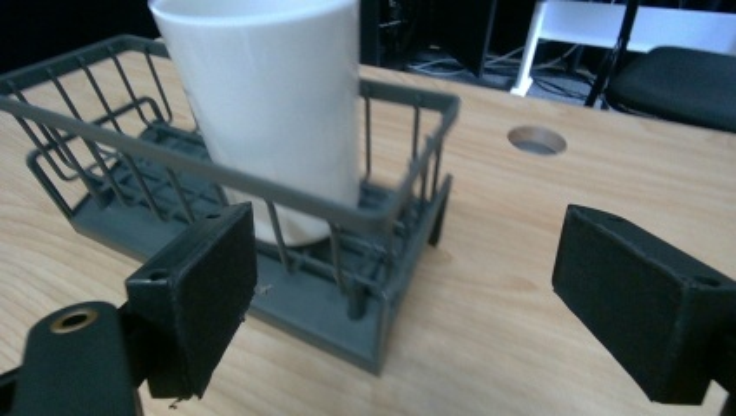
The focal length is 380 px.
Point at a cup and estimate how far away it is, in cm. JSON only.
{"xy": [264, 52], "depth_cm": 11.4}
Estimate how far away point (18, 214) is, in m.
0.276
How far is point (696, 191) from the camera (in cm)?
28.0
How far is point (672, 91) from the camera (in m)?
0.748
